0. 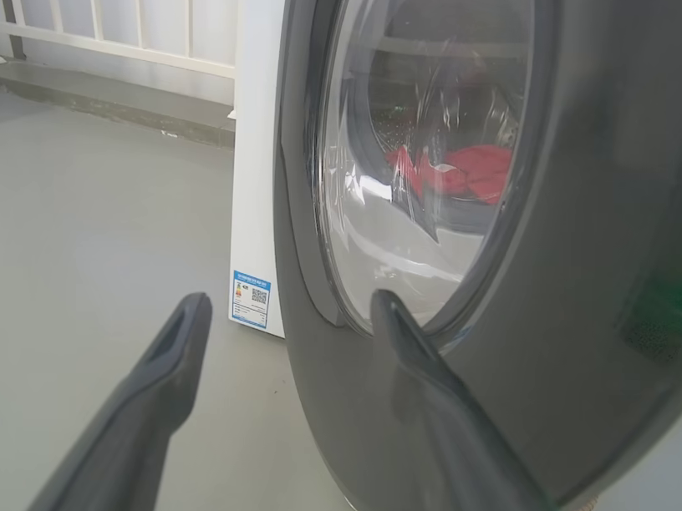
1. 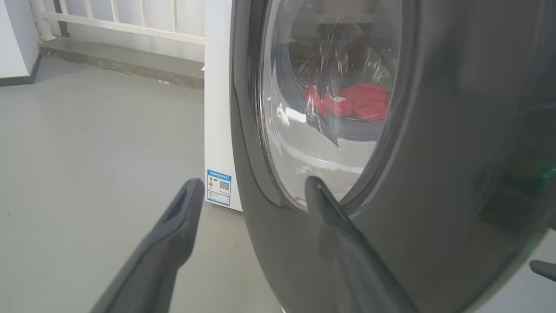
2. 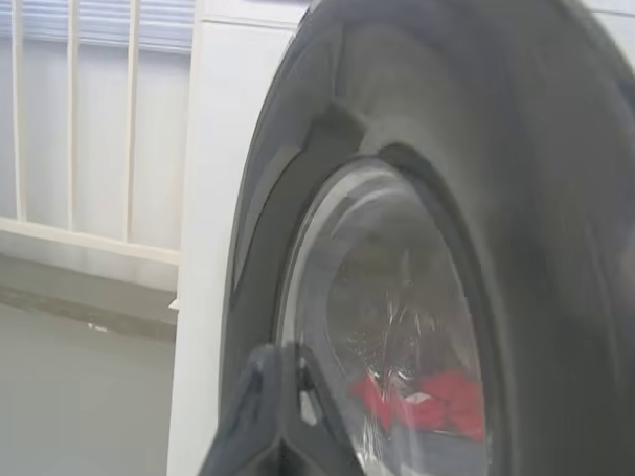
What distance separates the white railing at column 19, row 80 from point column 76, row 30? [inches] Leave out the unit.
9.0
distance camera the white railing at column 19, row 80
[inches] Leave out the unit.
56.3
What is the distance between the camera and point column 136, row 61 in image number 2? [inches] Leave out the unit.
53.5
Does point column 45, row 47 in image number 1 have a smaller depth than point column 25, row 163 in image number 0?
no
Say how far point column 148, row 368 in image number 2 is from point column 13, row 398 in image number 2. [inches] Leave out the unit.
12.6
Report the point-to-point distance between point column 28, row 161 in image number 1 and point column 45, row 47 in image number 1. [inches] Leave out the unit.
43.6
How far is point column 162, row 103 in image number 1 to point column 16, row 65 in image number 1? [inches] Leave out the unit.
30.4
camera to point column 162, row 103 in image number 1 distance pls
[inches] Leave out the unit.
47.6
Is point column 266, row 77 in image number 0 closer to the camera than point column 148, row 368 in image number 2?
yes
